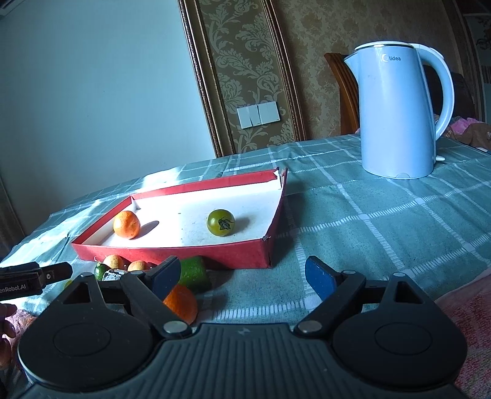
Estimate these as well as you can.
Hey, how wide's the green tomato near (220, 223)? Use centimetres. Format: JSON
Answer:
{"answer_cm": 3.3}
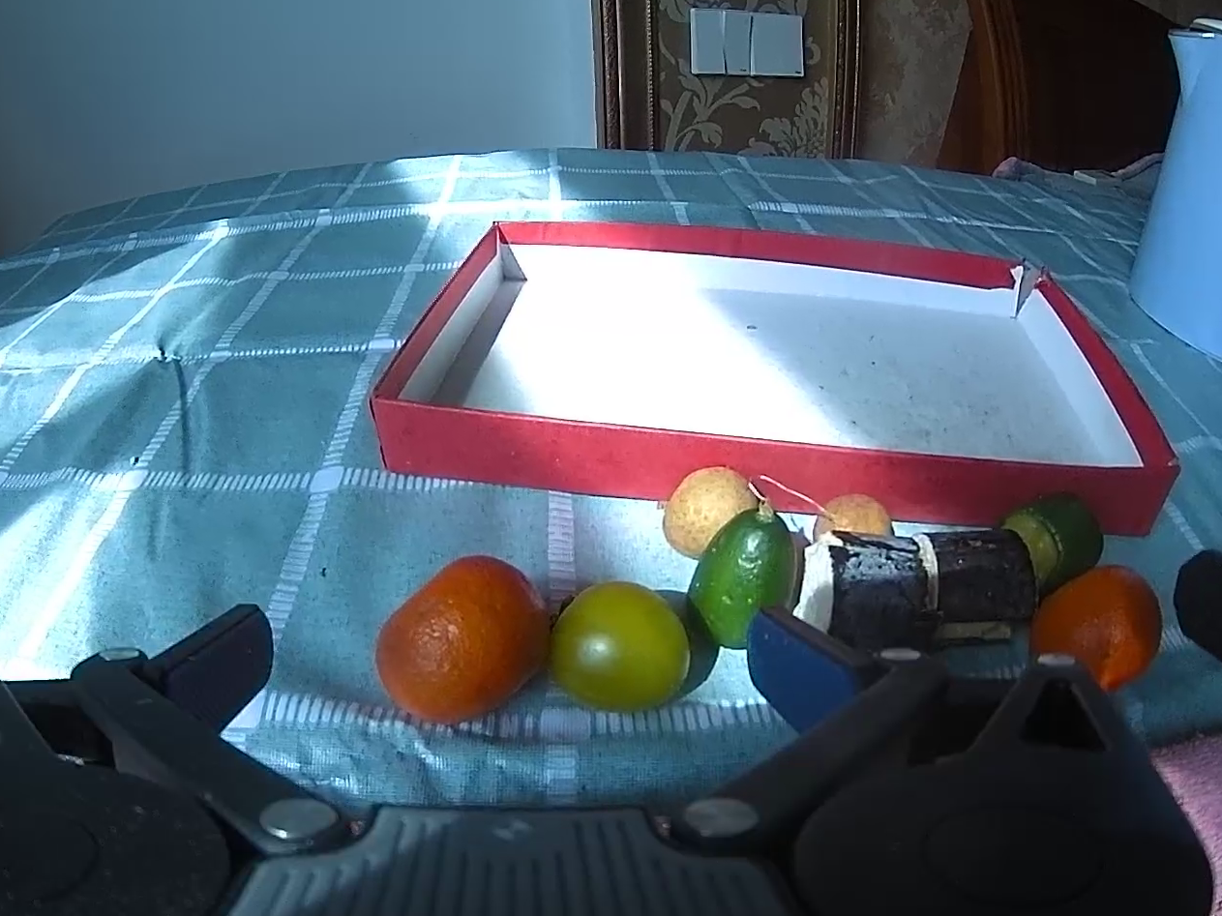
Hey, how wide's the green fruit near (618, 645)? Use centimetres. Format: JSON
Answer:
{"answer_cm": 3.6}
